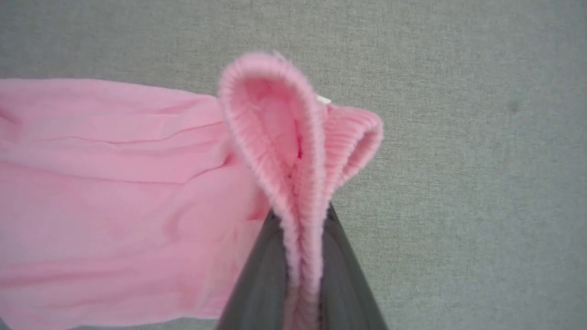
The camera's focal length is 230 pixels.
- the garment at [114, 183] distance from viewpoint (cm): 13.6
